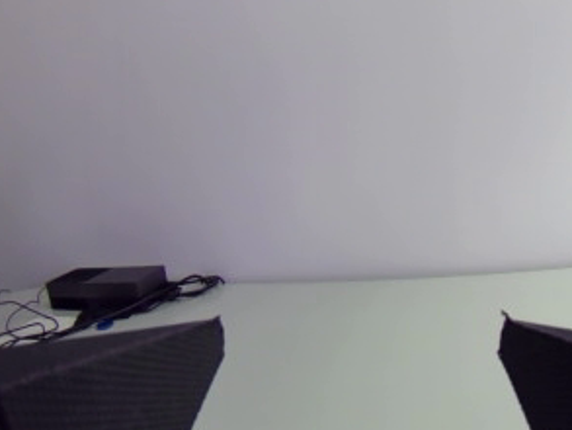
Question: Which sits further from the lens, the surface at (233, 339) or the surface at (153, 352)? Answer in JSON.
Answer: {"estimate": "surface at (233, 339)"}

Question: Which sits further from the lens, the surface at (151, 301) or the surface at (391, 376)? Answer in JSON.
Answer: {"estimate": "surface at (151, 301)"}

Question: Quick check: how far is the surface at (233, 339) from the surface at (391, 376)? Give it in cm. Answer in JSON.
Answer: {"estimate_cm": 24.4}

Question: What is the depth value of the surface at (213, 8)? Give it in cm. Answer in JSON.
Answer: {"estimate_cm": 75.6}

Question: Checking: how far is the surface at (338, 40) from my camera right now? Give it in cm. Answer in JSON.
Answer: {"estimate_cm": 71.0}

